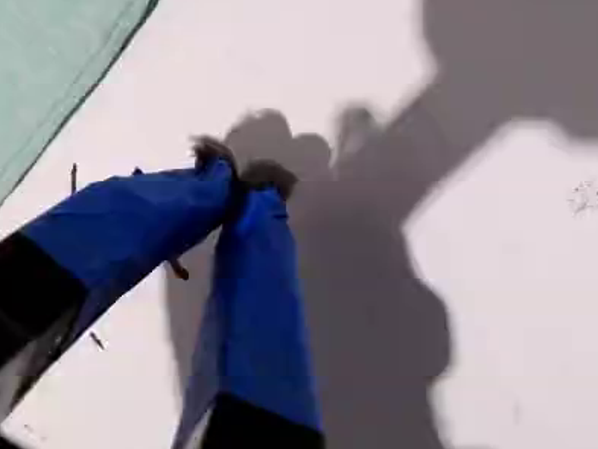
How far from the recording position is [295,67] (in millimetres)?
174

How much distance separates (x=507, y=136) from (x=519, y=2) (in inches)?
1.02

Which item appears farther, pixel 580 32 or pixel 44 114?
pixel 44 114

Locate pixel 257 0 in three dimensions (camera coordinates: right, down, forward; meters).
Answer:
(-0.010, -0.053, 0.176)

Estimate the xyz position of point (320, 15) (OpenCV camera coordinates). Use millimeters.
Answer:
(5, -47, 170)

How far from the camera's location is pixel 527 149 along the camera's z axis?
0.15 m

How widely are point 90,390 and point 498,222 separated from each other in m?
0.13

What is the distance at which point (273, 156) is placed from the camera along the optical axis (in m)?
0.18

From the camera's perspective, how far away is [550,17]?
0.15 metres

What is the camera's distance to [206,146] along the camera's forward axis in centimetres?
18.6

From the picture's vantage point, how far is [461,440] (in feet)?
0.55

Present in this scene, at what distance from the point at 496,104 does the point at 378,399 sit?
0.07 m

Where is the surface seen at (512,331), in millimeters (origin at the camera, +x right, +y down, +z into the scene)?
(44, 22, 160)

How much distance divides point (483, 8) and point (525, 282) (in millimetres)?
56

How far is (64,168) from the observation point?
20.8cm

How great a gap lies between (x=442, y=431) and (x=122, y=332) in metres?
0.09

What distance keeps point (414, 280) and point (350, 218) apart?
0.02m

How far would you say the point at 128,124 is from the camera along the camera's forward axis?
0.20 m

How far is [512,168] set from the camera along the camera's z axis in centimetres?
15.6
